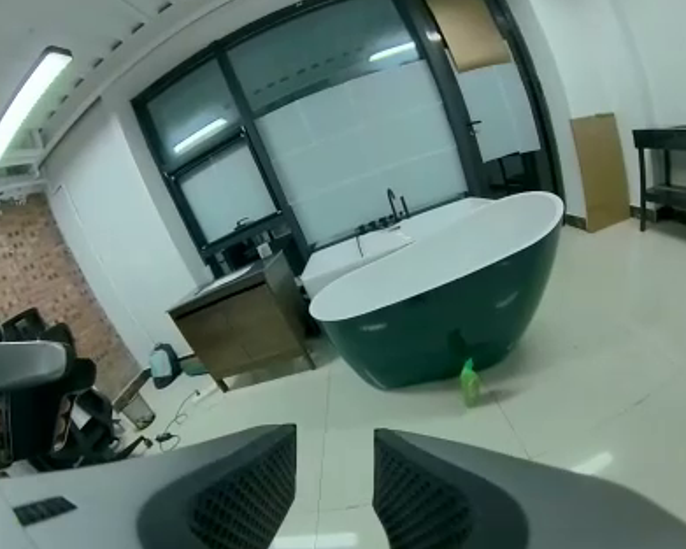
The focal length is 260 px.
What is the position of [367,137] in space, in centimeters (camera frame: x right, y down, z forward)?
(19.8, -111.7, 204.3)

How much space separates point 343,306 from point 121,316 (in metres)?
2.482

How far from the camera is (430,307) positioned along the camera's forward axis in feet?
3.048

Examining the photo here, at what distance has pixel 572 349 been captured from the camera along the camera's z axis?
0.954 meters

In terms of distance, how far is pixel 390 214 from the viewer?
222.9 centimetres

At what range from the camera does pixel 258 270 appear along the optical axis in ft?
4.713

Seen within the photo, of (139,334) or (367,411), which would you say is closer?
(367,411)

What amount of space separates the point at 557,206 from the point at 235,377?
2224 millimetres

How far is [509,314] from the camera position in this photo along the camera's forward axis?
0.926 m

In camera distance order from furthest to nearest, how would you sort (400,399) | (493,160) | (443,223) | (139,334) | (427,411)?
(139,334)
(493,160)
(443,223)
(400,399)
(427,411)

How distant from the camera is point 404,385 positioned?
1187 mm

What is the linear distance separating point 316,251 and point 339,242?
0.705 ft

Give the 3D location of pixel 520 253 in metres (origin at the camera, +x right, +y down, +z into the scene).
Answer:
(0.609, -0.083, 0.815)

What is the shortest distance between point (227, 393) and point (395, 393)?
124.1 centimetres

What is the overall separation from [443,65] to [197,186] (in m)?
2.302

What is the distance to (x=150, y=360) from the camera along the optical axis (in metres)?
2.155

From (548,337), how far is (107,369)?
11.774 feet

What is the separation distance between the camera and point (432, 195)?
2.186 m

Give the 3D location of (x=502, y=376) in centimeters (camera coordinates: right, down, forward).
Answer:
(71.7, 44.2, 101.7)

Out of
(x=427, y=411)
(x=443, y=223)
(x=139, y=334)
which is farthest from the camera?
(x=139, y=334)

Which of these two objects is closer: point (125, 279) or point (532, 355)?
point (532, 355)

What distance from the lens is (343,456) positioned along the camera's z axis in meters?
0.944

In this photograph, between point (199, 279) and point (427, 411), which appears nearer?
point (427, 411)
